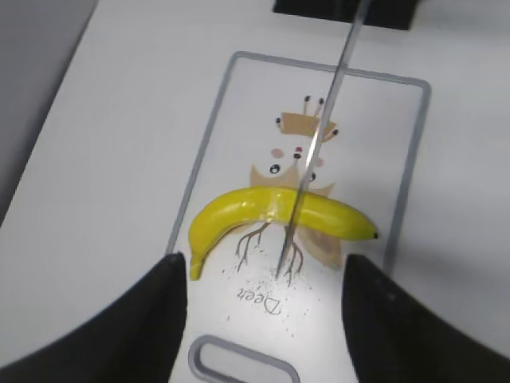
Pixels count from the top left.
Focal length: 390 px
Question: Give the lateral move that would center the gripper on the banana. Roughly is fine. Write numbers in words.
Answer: left five millimetres

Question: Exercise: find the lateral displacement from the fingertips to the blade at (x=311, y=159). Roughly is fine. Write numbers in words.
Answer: right fifty-one millimetres

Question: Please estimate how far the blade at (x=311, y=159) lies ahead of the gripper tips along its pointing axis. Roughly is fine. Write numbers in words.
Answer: two hundred eighty-three millimetres

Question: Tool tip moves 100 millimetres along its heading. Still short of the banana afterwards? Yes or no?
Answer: yes

